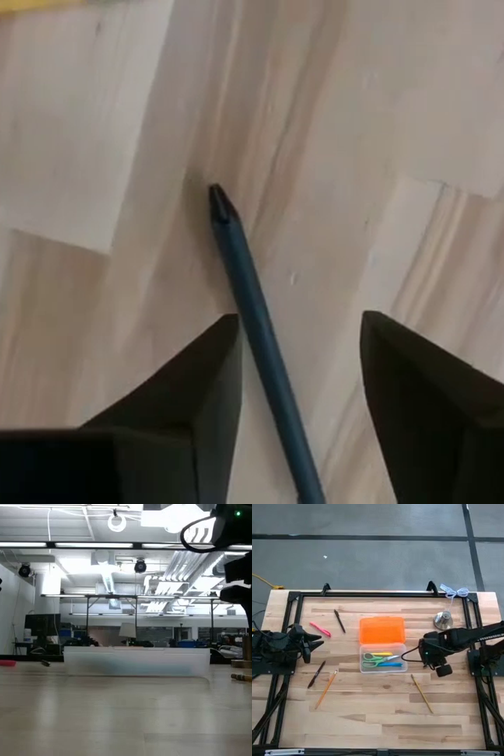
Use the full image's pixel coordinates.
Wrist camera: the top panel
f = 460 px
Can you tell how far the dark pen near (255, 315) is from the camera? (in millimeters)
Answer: Around 159 mm.
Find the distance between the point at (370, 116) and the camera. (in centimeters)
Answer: Around 15.5 cm.
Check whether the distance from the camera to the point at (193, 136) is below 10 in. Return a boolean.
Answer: True
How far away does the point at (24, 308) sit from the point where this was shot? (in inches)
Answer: Around 6.1 in.
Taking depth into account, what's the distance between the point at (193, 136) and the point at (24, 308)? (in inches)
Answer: Around 3.3 in.
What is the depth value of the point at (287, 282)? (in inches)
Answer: Around 6.5 in.
